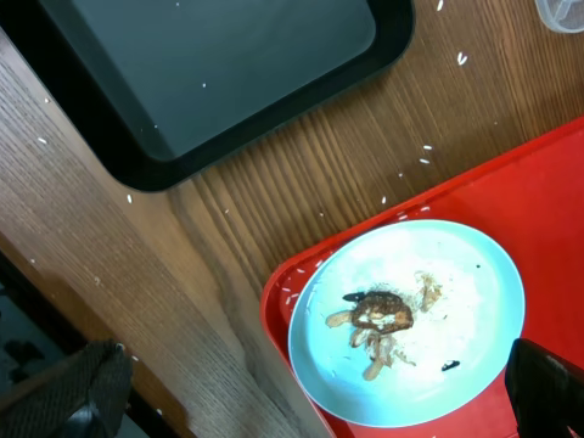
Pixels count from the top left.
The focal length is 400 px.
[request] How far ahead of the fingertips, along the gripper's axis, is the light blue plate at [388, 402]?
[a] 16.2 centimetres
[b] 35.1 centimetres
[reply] a
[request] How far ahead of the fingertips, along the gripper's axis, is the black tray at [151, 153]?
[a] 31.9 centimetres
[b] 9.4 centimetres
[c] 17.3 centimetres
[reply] c
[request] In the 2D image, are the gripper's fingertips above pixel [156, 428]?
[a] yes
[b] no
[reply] a
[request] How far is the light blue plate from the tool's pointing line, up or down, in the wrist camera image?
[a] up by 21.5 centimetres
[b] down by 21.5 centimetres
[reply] b
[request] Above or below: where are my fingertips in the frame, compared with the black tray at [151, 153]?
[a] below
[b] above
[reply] a
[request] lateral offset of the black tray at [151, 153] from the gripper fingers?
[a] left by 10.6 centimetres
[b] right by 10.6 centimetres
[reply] a
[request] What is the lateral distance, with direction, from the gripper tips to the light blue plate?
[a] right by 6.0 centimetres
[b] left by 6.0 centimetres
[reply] a
